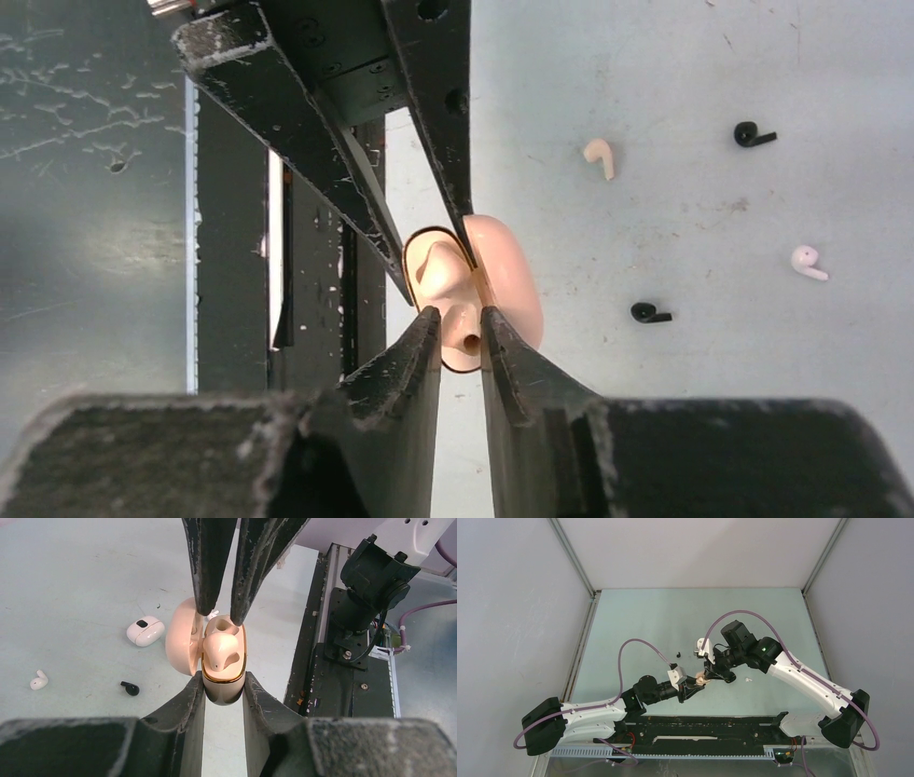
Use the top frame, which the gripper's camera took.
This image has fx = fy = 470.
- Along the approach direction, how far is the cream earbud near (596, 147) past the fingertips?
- 19.7 centimeters
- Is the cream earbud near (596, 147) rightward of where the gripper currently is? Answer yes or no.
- yes
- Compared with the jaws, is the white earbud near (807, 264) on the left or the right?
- right
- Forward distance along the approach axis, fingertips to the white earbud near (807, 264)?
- 12.5 centimeters
